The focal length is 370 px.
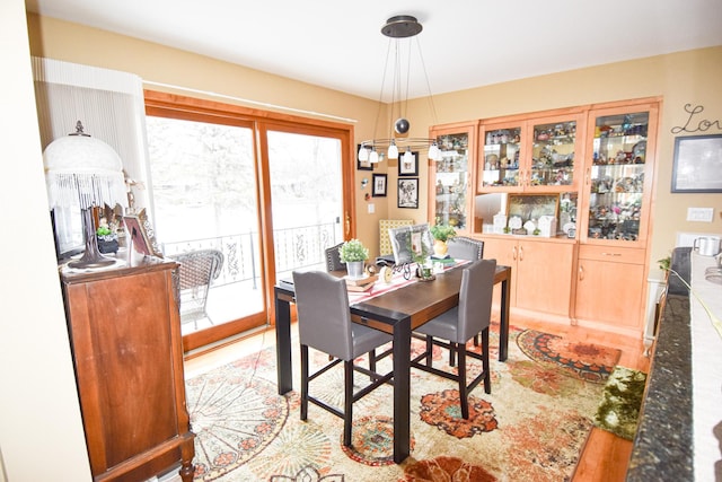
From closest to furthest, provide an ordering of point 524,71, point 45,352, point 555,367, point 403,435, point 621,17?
point 45,352 → point 403,435 → point 621,17 → point 555,367 → point 524,71

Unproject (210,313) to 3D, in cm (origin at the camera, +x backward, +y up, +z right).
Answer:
(-392, -76, -159)

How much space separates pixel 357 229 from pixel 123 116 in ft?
8.97

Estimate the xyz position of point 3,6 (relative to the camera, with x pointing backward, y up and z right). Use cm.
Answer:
(-125, 79, -120)

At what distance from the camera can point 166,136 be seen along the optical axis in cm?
308

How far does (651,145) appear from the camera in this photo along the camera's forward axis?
3.34 meters

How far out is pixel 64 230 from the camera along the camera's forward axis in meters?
2.09

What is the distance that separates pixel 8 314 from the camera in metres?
1.34

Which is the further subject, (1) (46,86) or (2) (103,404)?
(1) (46,86)

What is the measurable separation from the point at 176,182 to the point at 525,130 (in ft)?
11.5

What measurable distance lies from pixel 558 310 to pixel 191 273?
11.8 feet

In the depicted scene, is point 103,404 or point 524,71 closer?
point 103,404

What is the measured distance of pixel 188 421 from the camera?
1932 millimetres

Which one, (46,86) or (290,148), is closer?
(46,86)

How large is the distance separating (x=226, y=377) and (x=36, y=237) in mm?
1843

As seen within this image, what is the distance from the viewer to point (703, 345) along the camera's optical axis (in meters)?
1.11

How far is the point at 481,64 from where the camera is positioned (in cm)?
345

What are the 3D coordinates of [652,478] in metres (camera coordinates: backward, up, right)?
(-0.62, -0.40, 0.49)

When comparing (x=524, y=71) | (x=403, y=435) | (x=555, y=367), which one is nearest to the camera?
(x=403, y=435)

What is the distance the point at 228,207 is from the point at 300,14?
1.88 metres

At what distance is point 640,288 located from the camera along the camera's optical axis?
3465mm

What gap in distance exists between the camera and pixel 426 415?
2.34m

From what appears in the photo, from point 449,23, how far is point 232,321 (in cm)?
313
